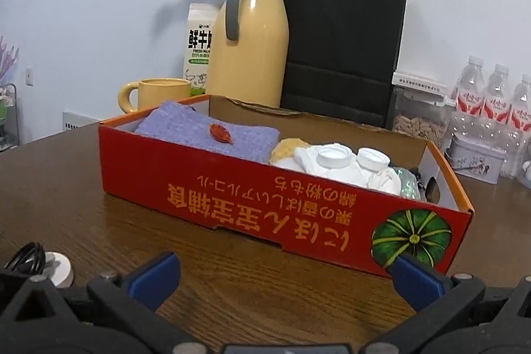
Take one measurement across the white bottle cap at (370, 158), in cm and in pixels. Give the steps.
Real span: about 2.9 cm
Edges: (357, 154), (388, 165)
Apparent span = sqrt((388 - 357)^2 + (165 - 154)^2) = 33 px
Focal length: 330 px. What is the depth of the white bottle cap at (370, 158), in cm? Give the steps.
Distance from the camera = focal length * real span / apparent span = 330 * 2.9 / 33 = 29.0 cm
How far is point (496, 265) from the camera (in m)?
0.271
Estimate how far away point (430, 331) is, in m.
0.062
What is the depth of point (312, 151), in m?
0.301
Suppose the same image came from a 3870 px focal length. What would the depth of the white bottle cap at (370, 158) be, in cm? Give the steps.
Distance from the camera = focal length * real span / apparent span = 3870 * 2.9 / 33 = 340.1 cm
